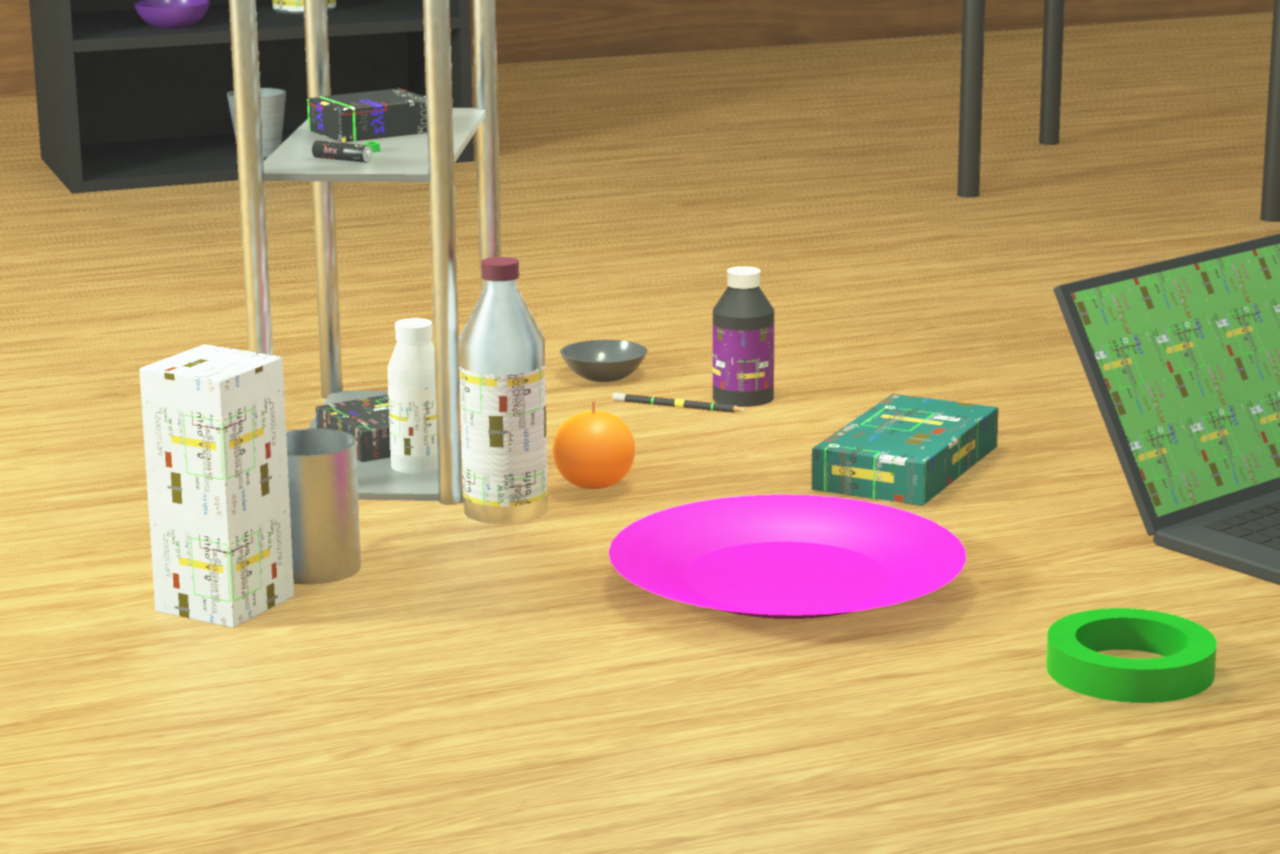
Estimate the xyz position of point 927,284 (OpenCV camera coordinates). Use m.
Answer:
(0.313, -0.155, 2.840)

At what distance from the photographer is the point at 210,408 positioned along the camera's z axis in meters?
1.826

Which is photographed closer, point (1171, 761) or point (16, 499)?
point (1171, 761)

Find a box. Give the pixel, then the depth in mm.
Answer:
[217, 484], 1841 mm

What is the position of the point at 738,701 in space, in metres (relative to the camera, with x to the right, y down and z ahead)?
(0.066, 0.183, 1.734)

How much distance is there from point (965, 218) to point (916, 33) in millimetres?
1496

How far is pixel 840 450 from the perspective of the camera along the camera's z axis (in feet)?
7.026

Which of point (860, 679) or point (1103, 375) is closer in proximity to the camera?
point (860, 679)

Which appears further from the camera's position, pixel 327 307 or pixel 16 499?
pixel 327 307

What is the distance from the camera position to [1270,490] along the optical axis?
2.109 meters

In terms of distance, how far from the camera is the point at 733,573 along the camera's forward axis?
6.427 feet

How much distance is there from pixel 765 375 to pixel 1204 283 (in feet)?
1.430

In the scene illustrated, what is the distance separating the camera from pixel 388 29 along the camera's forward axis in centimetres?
343.2

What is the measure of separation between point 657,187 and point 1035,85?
0.971 m

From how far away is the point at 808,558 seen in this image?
198.9cm

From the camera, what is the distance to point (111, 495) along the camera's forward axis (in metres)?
2.161

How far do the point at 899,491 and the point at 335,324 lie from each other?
589mm

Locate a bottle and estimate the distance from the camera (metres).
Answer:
[413,399], 2.173 metres

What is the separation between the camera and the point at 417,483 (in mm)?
2166
